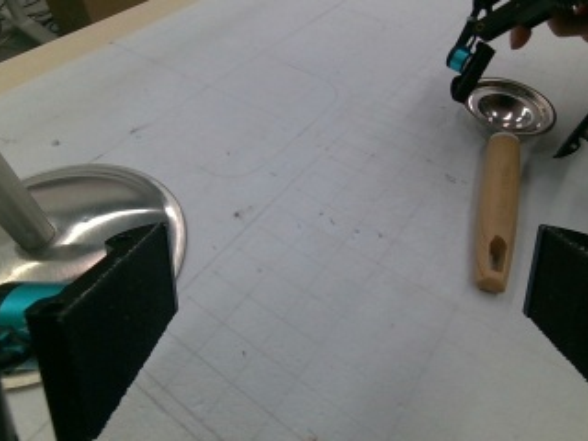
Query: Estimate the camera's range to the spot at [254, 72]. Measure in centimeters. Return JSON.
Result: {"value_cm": 36.1}
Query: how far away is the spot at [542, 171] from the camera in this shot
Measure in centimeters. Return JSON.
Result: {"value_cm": 27.7}
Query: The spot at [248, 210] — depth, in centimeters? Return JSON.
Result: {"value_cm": 25.5}
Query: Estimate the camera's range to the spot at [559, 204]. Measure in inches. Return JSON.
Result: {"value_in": 10.1}
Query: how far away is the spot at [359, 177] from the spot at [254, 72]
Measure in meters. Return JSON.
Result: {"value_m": 0.157}
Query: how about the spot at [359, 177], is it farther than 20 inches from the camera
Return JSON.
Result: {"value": false}
